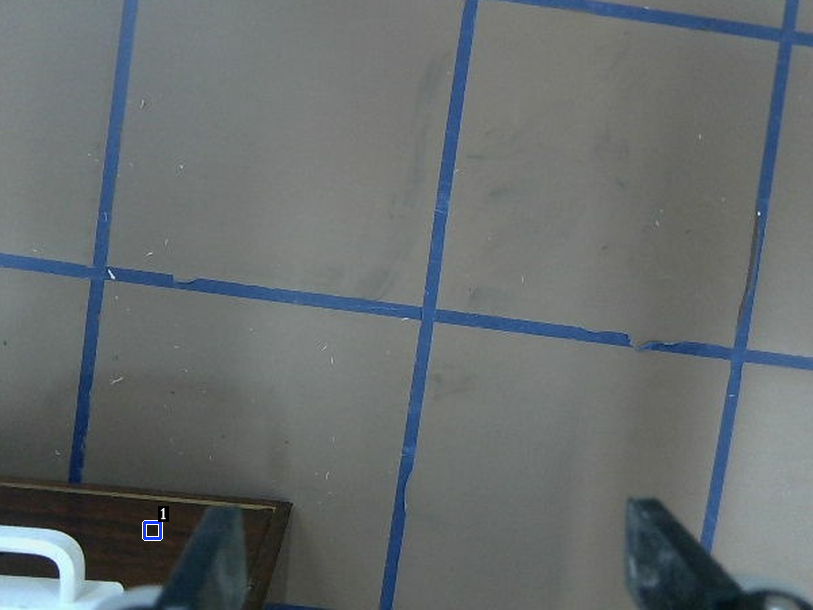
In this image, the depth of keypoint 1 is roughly 40.9 cm.
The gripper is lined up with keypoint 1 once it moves 16.4 cm left and 12.6 cm down.
